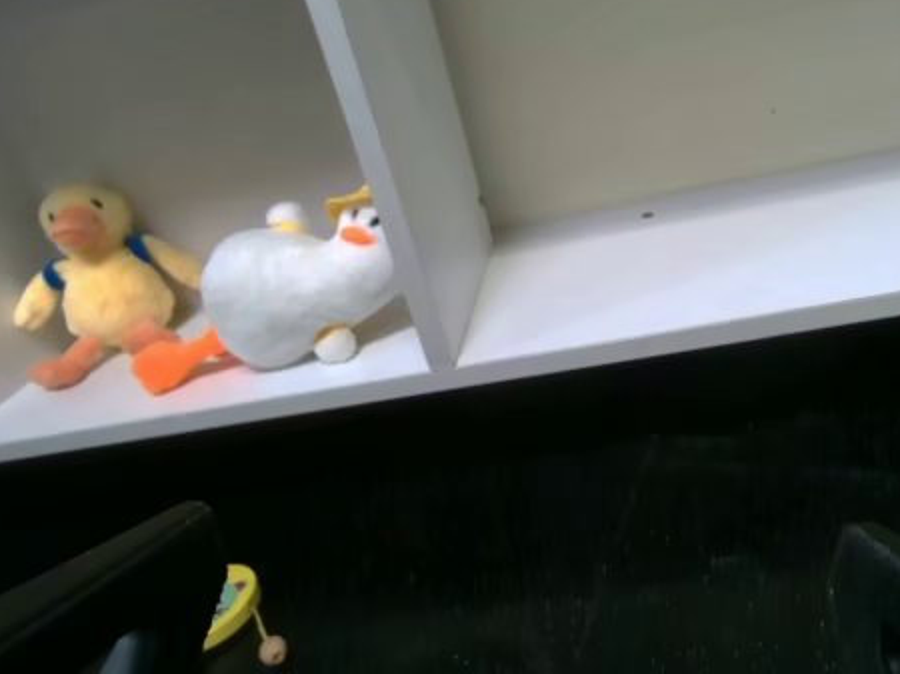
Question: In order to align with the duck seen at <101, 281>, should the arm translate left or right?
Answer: The answer is left.

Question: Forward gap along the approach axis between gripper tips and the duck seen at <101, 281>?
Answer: The duck seen at <101, 281>: 30cm.

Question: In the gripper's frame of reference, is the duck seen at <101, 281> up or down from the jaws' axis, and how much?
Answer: Go 10cm down.

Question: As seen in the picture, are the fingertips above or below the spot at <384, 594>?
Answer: The fingertips appear above the spot at <384, 594> in the picture.

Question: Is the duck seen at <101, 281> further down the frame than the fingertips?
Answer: No.

